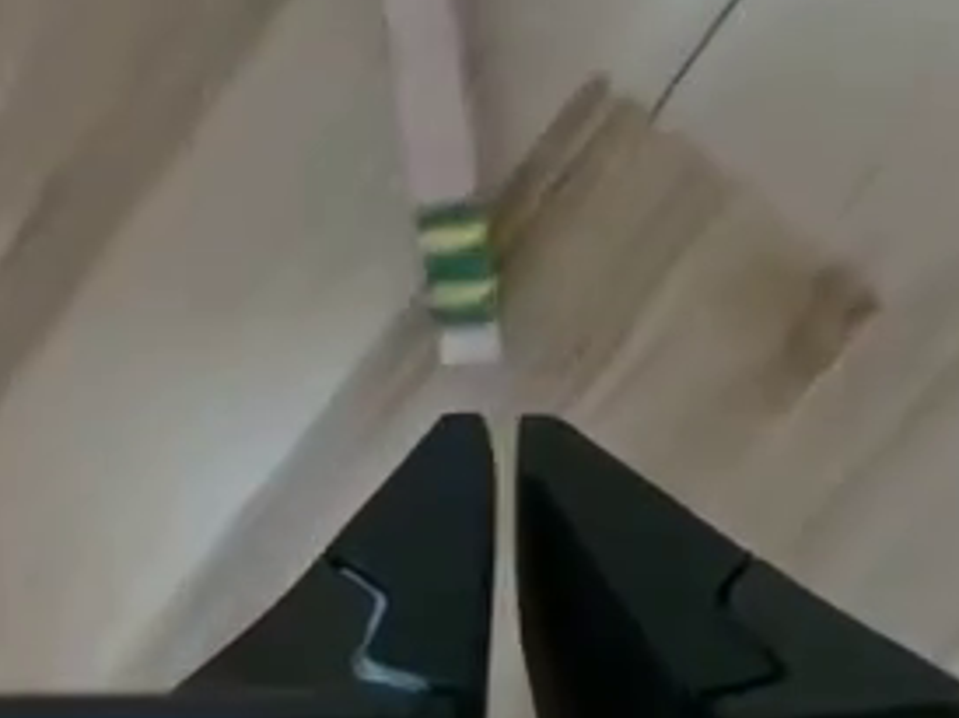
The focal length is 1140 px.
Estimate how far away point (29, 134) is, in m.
0.131
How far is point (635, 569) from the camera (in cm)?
7.3
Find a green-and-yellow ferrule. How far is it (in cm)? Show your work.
Location: (453, 225)
Edge pixels: (449, 204), (468, 325)
Span in pixels = √((468 − 449)² + (325 − 204)²) = 122 px
Actual span ≈ 1.4 cm
Depth = focal length × actual span / span in pixels = 1140 × 1.4 / 122 = 13.1 cm
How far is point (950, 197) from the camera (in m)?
0.126
